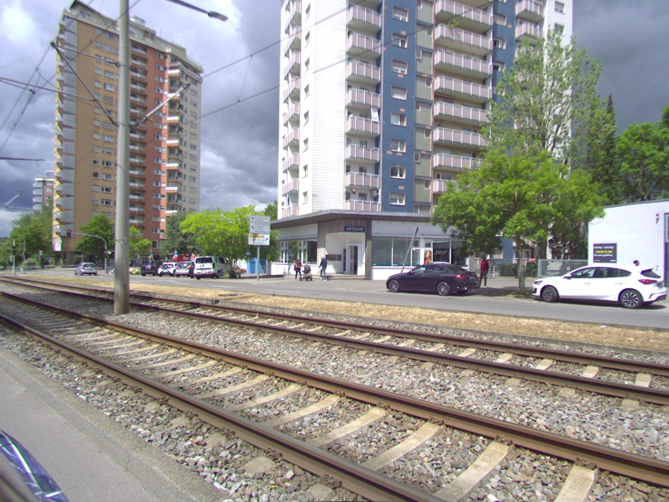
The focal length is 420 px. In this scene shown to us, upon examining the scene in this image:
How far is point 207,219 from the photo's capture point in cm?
3612

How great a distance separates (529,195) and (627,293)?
5.48 m

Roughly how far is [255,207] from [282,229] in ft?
15.4

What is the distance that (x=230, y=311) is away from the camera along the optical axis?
13.1m

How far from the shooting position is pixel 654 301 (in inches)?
524

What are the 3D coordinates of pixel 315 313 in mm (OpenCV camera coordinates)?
(-523, 1694, 11622)

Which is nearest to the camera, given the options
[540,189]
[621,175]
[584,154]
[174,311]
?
[174,311]

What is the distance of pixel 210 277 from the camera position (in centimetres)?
3619

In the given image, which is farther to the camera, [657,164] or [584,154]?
[657,164]

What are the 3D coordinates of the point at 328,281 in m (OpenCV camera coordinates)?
(-0.38, 2.12, 30.16)

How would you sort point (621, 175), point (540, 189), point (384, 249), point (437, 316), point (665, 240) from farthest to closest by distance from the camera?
point (621, 175), point (384, 249), point (665, 240), point (540, 189), point (437, 316)

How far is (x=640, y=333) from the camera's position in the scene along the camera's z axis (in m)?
8.18

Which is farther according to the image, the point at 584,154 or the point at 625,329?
the point at 584,154

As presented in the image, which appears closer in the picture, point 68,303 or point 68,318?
point 68,318

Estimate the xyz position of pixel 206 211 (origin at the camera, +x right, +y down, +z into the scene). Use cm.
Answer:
(-1100, -330, 3656)

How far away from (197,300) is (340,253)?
1852 centimetres

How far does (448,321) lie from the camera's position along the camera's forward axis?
393 inches

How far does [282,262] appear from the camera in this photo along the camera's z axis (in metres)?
41.3

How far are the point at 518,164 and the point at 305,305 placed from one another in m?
10.6

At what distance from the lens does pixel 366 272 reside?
30906 millimetres

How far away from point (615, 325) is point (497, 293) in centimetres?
1077

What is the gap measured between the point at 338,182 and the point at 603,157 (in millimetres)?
24954

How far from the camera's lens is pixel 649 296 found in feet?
43.5
